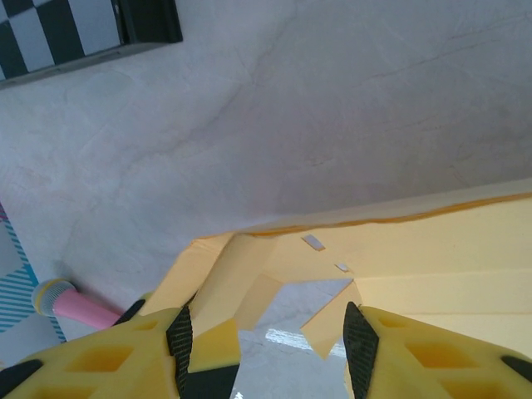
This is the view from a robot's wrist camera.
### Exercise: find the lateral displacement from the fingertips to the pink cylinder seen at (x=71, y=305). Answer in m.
0.261 to the left

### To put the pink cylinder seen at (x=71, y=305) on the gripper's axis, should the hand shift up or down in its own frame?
down

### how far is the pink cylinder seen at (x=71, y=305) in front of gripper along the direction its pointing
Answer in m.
0.261

